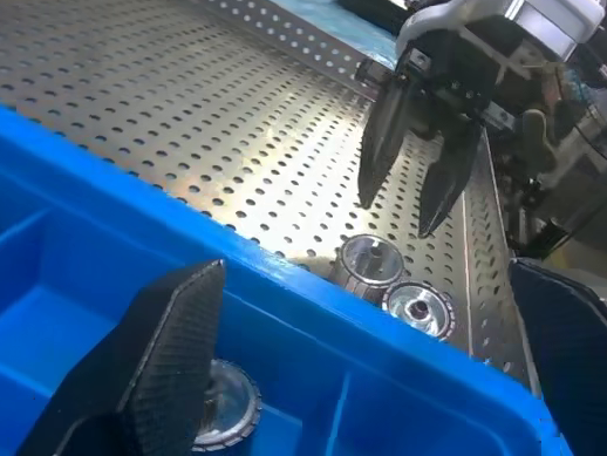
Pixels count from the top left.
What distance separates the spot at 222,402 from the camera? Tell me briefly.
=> Around 13.6 centimeters.
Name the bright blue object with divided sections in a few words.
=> A blue plastic compartment tray
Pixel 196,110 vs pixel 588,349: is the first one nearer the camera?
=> no
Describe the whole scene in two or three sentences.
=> A blue divided tray sits in front of a perforated metal surface, with dark gripper fingers at the left and right edges of the view. Two round metallic parts with ridged rims are next to each other just beyond the tray's edge, and another is inside the tray. A second robotic gripper with two dark pointed fingers reaches in from the upper right.
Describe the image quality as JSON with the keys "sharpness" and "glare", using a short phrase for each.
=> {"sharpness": "slightly soft", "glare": "bright reflection on the perforated metal"}
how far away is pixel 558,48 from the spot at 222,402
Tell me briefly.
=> I get 18.7 centimeters.
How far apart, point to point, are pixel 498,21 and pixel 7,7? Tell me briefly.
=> 33.4 centimeters
